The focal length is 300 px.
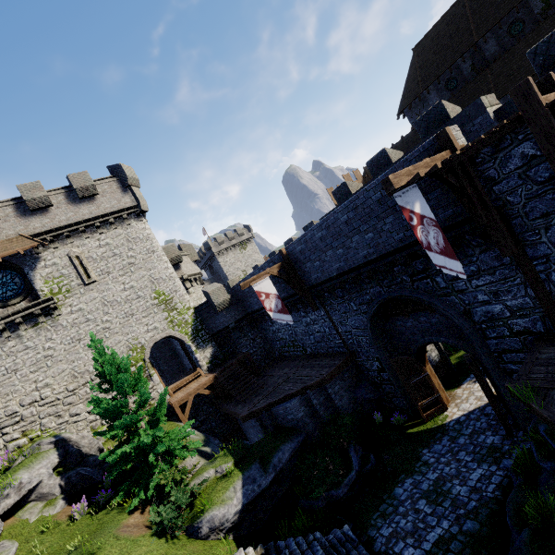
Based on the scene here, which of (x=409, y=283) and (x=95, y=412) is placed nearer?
(x=409, y=283)

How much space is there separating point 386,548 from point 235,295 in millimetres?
18317

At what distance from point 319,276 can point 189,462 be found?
38.2 feet

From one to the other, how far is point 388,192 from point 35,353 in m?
22.6

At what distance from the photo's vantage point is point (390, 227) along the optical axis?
35.9 feet

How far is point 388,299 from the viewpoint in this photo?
1280 centimetres

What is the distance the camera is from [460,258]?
9752 mm

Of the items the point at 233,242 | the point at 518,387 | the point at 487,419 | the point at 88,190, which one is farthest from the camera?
the point at 233,242

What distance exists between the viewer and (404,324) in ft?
46.8

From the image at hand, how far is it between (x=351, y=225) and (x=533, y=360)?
291 inches

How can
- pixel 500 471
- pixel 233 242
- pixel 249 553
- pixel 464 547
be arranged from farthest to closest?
pixel 233 242 > pixel 500 471 > pixel 249 553 > pixel 464 547

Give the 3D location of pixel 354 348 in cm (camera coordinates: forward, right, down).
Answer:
(1650, 433, 400)

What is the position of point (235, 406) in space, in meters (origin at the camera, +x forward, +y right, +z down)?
(18.50, -2.57, 8.08)

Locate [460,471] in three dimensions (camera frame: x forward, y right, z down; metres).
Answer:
(10.65, 6.72, 7.11)

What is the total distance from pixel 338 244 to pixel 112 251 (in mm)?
17711

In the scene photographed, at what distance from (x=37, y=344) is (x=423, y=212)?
2305 cm

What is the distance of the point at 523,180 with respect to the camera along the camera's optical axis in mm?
7760

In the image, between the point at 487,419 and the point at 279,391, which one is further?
the point at 279,391

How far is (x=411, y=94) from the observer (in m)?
33.8

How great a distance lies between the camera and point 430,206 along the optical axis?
9.46 metres

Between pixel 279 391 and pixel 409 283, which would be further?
pixel 279 391

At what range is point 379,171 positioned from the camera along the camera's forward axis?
1494 cm

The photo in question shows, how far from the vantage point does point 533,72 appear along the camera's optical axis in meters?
23.4
